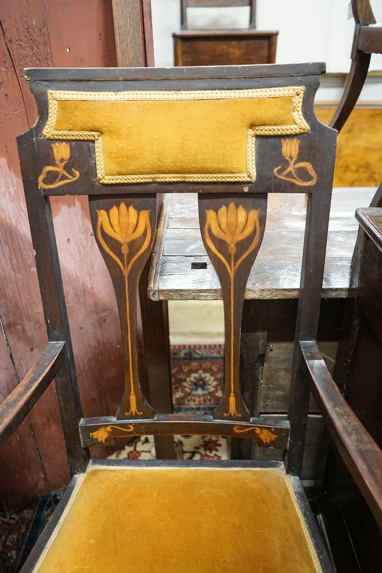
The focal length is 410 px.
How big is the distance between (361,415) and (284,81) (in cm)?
72

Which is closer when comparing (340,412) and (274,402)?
(340,412)

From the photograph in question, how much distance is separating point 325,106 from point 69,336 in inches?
102

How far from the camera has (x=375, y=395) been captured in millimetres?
853

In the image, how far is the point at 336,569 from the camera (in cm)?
117

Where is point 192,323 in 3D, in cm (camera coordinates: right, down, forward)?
(1, 24, 261)

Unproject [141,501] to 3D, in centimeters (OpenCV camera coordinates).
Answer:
(-10, 43, 82)

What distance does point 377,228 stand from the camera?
2.57 ft

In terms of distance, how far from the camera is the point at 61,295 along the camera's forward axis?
2.77 feet

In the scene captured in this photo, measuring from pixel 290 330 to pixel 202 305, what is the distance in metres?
1.73

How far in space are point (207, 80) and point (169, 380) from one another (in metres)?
0.94

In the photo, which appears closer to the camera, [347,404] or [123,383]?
[347,404]

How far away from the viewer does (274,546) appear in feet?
2.38

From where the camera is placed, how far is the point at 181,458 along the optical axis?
1.69 metres

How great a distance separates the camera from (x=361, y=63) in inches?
52.9

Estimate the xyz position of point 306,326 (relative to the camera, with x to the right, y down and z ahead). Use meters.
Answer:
(0.23, 0.08, 0.82)

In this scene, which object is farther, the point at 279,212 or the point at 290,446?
the point at 279,212

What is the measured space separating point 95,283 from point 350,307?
2.51 ft

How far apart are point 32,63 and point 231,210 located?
64 cm

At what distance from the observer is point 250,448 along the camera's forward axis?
131 cm

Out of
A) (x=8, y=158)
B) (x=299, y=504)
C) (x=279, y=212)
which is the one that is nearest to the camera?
(x=299, y=504)

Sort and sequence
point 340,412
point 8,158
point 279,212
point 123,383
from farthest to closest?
point 123,383, point 279,212, point 8,158, point 340,412

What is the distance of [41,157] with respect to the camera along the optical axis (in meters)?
0.73
